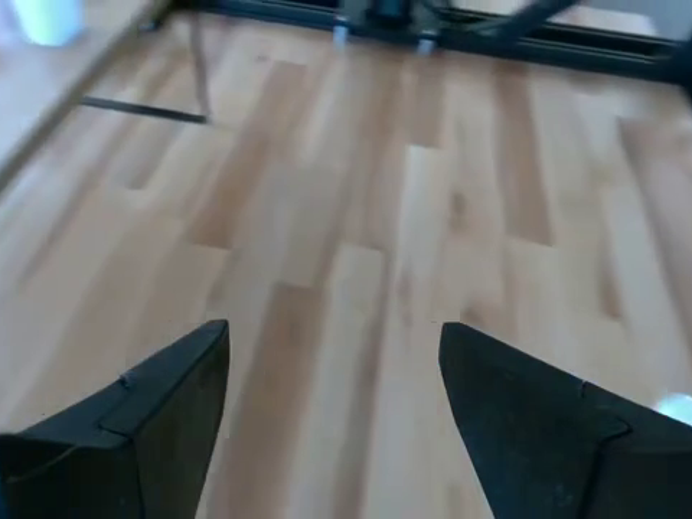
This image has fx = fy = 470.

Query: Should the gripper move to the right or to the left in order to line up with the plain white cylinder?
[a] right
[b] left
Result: [b] left
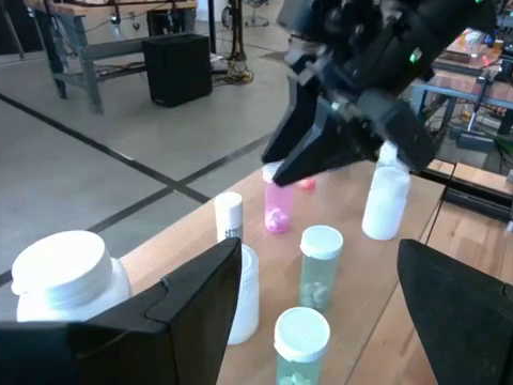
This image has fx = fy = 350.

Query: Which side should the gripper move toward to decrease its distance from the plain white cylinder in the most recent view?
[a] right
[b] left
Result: [a] right
